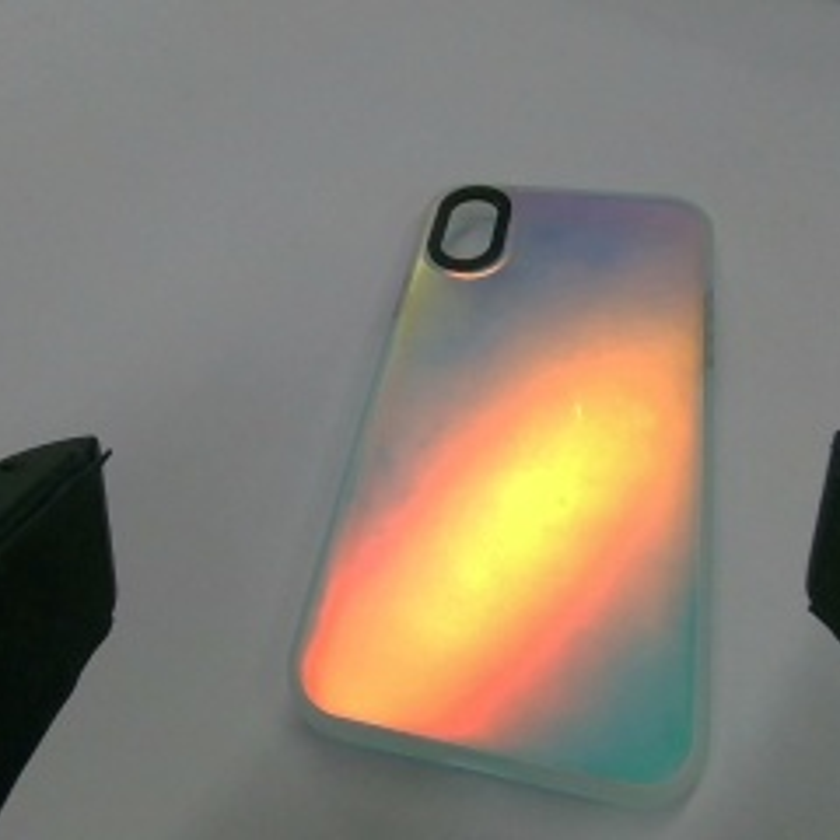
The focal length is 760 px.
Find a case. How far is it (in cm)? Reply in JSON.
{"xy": [523, 502], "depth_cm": 16.3}
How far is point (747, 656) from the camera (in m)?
0.143
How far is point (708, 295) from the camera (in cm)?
19.0
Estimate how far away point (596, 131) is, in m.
0.233
